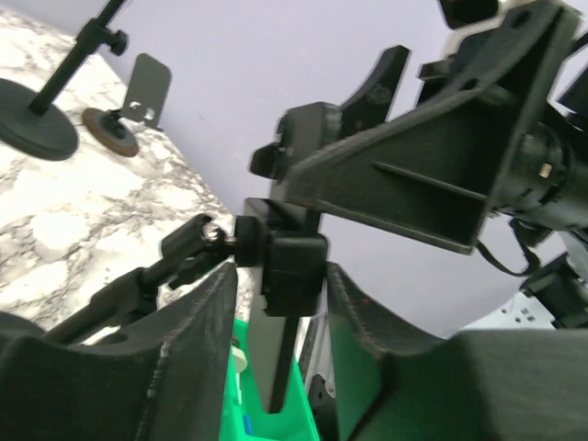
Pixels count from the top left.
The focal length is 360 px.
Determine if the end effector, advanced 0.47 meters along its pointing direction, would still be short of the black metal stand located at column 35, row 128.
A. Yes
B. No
B
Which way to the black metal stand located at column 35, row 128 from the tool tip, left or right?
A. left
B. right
A
